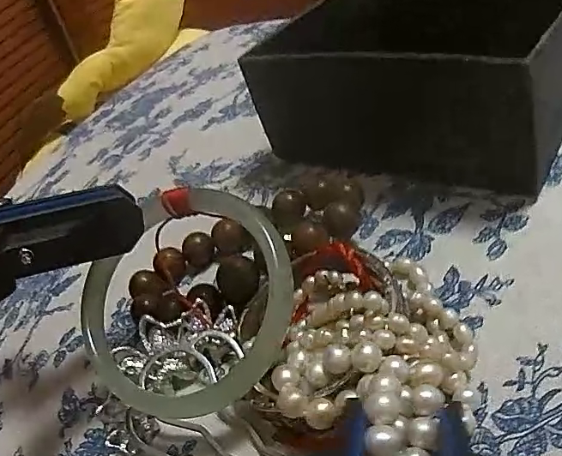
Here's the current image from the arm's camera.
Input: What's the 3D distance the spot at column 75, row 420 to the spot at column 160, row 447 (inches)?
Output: 2 inches
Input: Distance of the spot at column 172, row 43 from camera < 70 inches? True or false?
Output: True
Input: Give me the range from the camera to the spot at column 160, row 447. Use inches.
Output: 6 inches
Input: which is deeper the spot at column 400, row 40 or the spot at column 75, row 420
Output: The spot at column 400, row 40
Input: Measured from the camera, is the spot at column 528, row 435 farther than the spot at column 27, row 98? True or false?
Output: False
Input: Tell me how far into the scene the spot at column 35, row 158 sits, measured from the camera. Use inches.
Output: 25 inches
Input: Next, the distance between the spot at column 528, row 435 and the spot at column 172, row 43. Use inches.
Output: 29 inches
